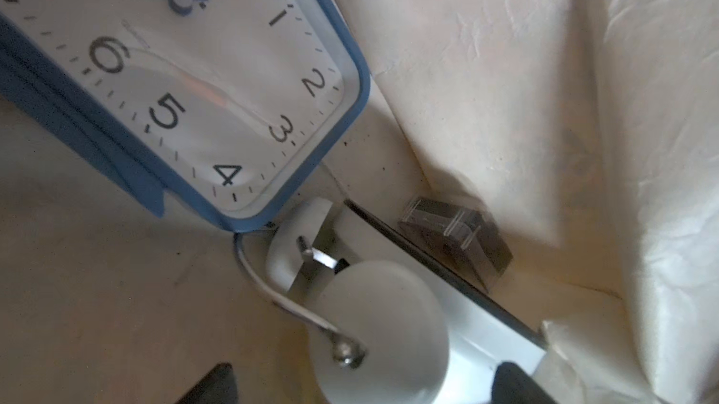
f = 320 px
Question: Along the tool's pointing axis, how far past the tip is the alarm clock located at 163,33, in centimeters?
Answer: 6.6 cm.

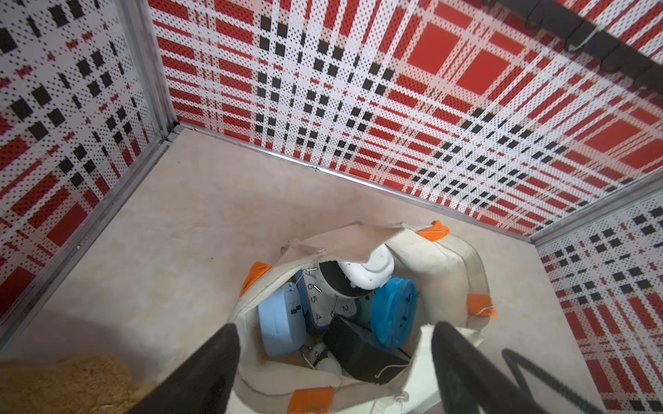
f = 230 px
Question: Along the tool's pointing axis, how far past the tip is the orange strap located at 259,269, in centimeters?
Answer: 13.6 cm.

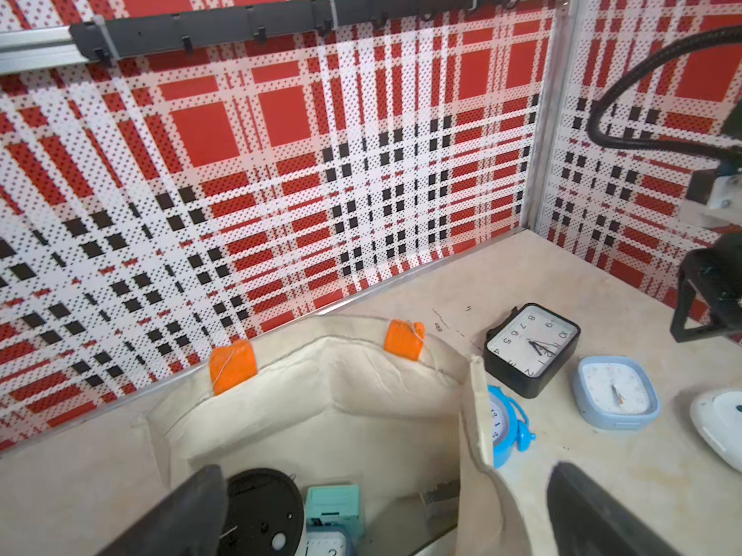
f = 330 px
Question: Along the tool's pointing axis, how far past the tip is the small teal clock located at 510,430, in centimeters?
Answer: 24.6 cm.

